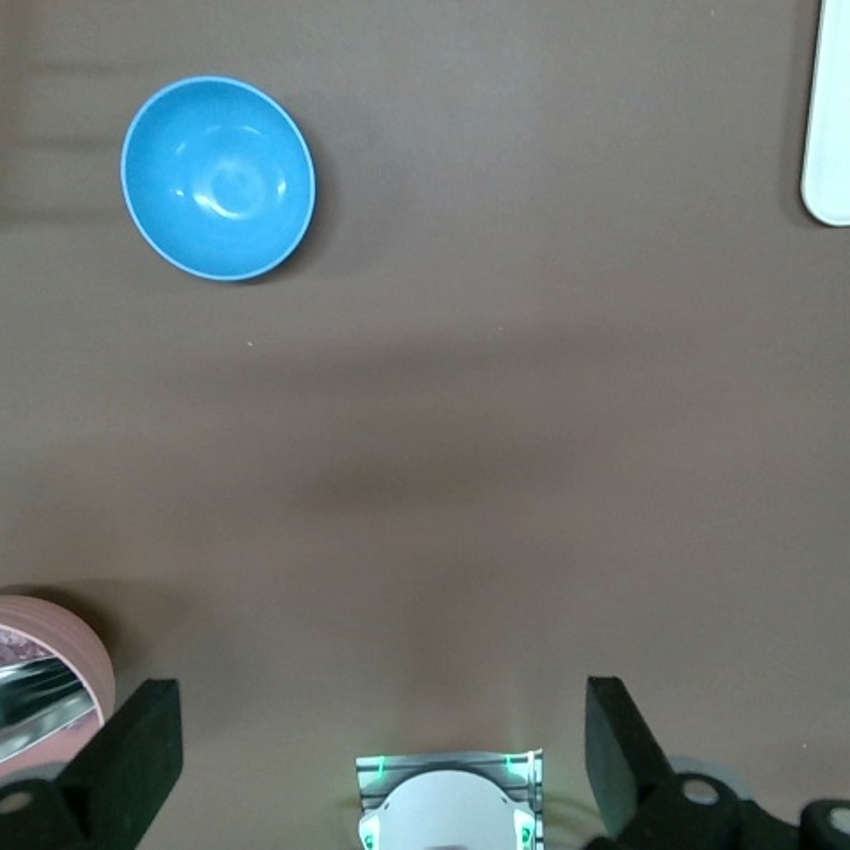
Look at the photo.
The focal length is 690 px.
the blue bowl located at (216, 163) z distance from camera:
50.3 cm
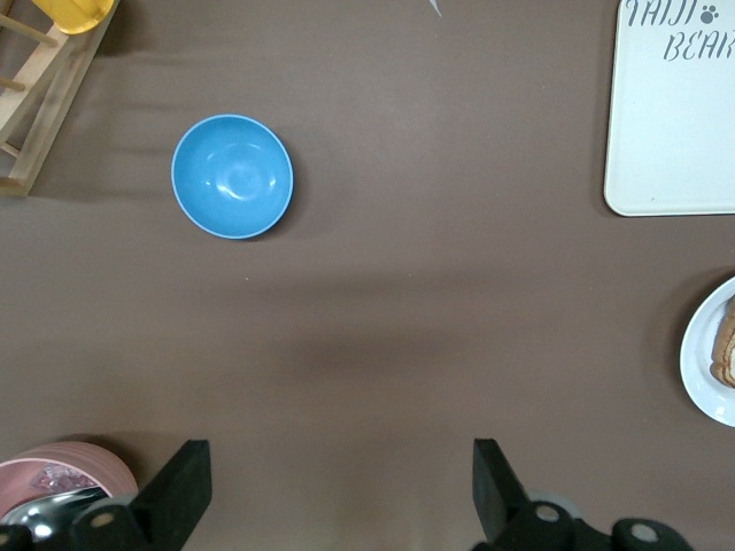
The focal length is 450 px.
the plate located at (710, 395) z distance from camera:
58.4 cm
